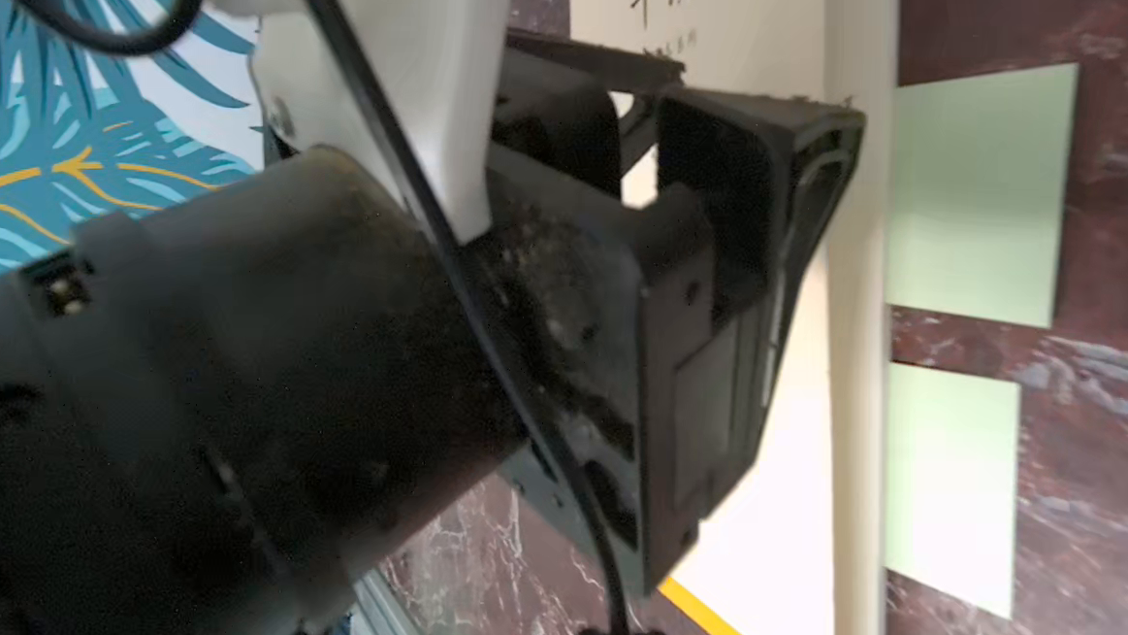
[request] Work out how far the pale green paper sticky note @ (x=981, y=134) is from the camera's viewpoint. Tell me briefly.
[reply] Close to 6.0 in.
[request] How wide does the hand have to open to take the pale green paper sticky note @ (x=981, y=134)? Tell me briefly.
[reply] roughly 1.5 in
